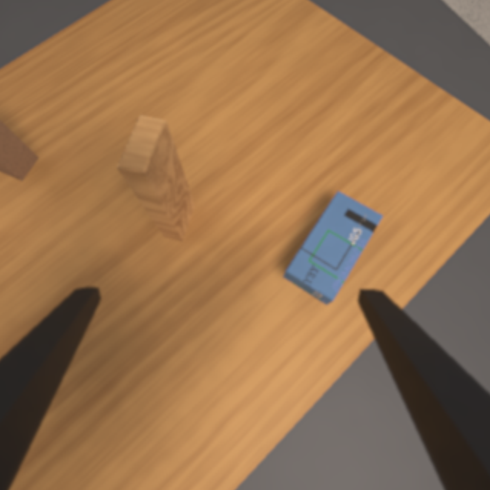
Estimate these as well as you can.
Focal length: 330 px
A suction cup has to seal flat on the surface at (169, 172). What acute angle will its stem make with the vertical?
90°.
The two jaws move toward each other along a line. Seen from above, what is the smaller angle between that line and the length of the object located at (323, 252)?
56°.
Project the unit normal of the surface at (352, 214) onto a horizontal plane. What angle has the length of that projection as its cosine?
90°.
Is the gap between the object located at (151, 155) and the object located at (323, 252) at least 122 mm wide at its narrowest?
No.
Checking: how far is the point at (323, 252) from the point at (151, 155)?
123 mm.
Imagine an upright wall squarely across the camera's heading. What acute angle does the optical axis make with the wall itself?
18°.
